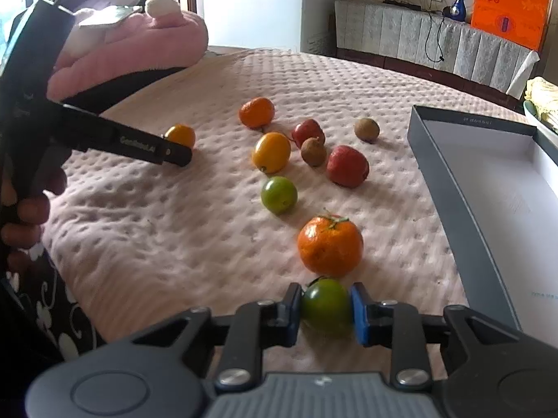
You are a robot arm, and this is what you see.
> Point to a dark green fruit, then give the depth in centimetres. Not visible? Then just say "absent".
(326, 305), 12.7cm
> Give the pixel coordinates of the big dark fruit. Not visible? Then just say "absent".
absent
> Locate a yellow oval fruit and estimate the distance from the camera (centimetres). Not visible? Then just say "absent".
(272, 152), 25.0cm
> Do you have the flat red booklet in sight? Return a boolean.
False
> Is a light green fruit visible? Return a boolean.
True
